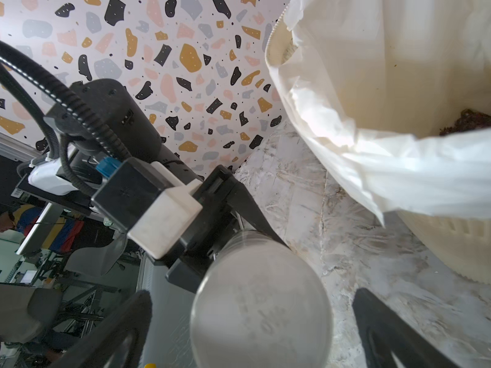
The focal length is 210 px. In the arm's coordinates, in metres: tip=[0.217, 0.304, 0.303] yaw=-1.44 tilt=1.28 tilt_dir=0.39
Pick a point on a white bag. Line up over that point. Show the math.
White bag: at (389, 65)
Going straight down, the gripper lands at: (254, 300)
Error right in the picture ≈ 0.125 m
Error up in the picture ≈ 0.241 m
Picture right, in the arm's axes = (cos(yaw), sin(yaw)) = (cos(-1.44), sin(-1.44)) = (0.130, -0.991)
Picture up, in the arm's axes = (-sin(yaw), cos(yaw)) = (0.991, 0.130)
Move = error right × picture right + error up × picture up = 0.125 × (0.130, -0.991) + 0.241 × (0.991, 0.130) = (0.255, -0.093) m
Goal = tip + move = (0.217, 0.304) + (0.255, -0.093) = (0.472, 0.211) m
Distance to move = √(0.255² + (-0.093)²) = 0.271 m
Lined up before the move (within 0.02 m)? 0.271 ≥ 0.02, so no
